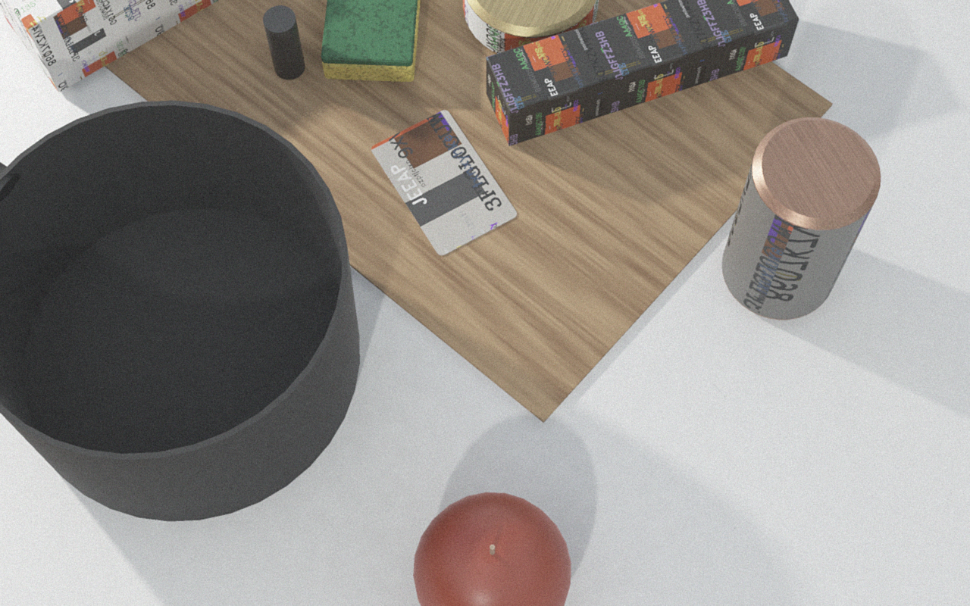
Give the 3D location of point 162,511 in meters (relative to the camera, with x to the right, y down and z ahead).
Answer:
(-0.172, 0.111, 0.805)

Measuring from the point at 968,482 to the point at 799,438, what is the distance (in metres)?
0.094

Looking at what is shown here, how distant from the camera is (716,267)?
34.91 inches

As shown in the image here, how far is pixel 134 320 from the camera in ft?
2.853

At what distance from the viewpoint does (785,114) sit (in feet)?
3.040

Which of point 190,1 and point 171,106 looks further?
point 190,1

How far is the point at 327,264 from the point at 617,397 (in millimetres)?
184

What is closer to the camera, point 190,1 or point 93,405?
point 93,405

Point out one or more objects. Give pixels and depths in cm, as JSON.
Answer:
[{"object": "box", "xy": [632, 60], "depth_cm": 89.3}, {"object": "card", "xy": [443, 182], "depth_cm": 90.7}]

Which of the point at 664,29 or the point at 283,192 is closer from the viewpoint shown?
the point at 283,192

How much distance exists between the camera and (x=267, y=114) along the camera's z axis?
0.928 metres

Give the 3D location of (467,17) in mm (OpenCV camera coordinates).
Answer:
(-11, -178, 942)

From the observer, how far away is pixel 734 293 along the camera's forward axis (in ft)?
2.854

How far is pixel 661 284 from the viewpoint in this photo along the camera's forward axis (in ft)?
2.884

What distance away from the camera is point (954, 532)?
32.29 inches

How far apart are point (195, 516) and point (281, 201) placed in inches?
7.21

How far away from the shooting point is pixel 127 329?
86.7 centimetres

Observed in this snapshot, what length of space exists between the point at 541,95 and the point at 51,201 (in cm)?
28.4
